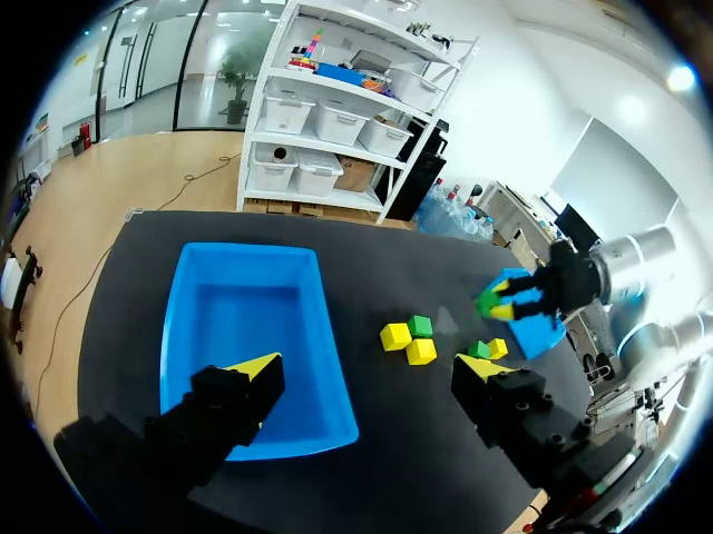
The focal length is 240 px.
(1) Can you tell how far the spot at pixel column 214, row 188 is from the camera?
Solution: Approximately 1.358 m
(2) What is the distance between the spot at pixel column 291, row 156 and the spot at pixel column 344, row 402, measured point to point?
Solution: Approximately 1.460 m
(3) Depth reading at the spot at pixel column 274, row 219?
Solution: Approximately 0.407 m
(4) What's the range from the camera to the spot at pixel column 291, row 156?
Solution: Approximately 1.290 m
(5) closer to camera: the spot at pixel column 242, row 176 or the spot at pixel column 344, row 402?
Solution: The spot at pixel column 344, row 402
